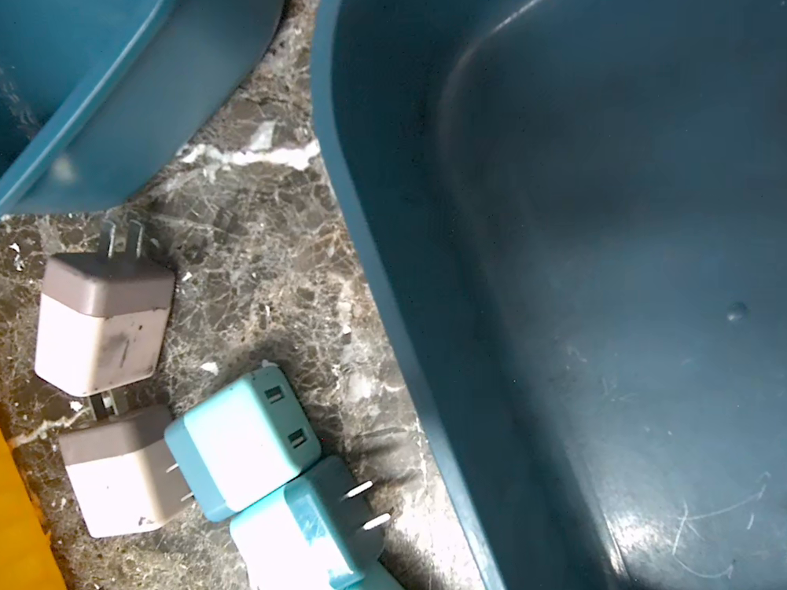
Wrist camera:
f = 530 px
With columns numbered from the left edge, is the column shift that would bring the light blue plug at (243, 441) to the centre positive or negative?
1. negative
2. positive
=> 2
If someone accidentally deleted half the image and the light blue plug vanished, which half went, left or right?
1. right
2. left
=> 2
